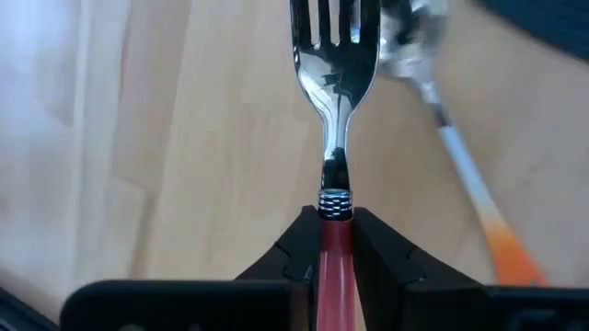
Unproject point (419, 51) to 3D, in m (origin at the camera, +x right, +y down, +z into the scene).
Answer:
(0.058, -0.056, 0.142)

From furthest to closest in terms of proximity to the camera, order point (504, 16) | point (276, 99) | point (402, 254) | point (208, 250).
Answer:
1. point (208, 250)
2. point (276, 99)
3. point (504, 16)
4. point (402, 254)

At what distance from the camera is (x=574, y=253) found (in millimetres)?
137

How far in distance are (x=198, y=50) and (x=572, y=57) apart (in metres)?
0.19

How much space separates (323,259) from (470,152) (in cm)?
10.2

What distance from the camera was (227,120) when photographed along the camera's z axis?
18.0cm

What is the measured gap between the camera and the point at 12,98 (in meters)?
0.23

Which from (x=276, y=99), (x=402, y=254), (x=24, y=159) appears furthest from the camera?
(x=24, y=159)

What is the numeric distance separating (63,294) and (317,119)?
259 millimetres

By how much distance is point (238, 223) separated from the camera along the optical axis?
0.612 ft

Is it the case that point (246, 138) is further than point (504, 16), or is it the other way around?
point (246, 138)

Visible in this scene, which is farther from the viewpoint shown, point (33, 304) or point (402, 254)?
point (33, 304)

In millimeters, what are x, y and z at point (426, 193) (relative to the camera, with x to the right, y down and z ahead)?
(66, 13, 152)

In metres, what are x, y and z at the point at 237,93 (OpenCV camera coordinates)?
(-0.035, -0.044, 0.175)

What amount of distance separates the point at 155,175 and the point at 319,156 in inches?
4.48

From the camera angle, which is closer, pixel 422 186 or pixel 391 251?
pixel 391 251

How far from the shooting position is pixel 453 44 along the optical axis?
0.459 ft

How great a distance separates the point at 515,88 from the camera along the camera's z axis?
13.5 centimetres

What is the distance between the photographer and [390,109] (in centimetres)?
15.1

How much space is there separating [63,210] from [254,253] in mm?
164

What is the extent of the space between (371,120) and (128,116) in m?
0.16

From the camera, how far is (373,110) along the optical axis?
6.07 inches

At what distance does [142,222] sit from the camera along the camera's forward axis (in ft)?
0.69
